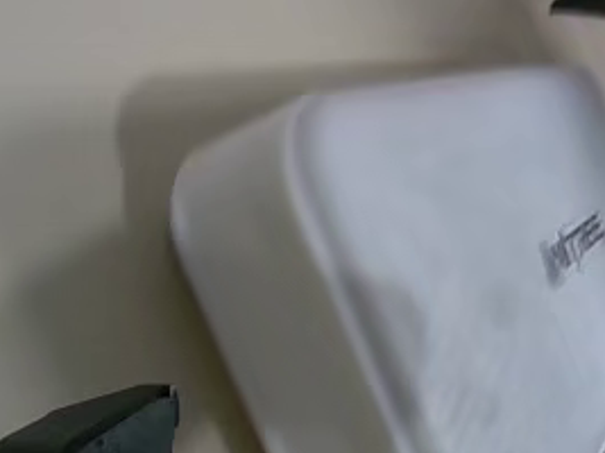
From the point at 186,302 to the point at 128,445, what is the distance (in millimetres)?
61

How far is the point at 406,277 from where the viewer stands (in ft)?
0.45

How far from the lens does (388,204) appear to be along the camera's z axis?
14.2 centimetres

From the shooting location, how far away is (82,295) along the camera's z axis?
0.13 metres

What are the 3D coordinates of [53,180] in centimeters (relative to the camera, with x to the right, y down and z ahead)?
(-3.5, -0.6, 13.3)

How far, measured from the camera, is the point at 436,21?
10.62 inches

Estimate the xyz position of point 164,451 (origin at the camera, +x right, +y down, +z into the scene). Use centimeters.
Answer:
(-1.5, 2.4, 9.7)

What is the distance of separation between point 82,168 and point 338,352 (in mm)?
46

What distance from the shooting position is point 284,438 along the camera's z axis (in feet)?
0.45

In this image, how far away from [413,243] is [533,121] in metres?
0.08

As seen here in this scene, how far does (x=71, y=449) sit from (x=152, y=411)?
1.7 cm

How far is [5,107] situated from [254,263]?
0.04 m

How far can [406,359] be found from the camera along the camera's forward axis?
0.13 metres

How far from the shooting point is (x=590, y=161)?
24.1 centimetres

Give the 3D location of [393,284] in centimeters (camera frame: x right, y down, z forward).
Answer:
(1.4, 0.9, 13.5)

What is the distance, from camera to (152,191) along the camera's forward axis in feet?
0.49

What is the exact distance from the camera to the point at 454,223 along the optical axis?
0.518 ft
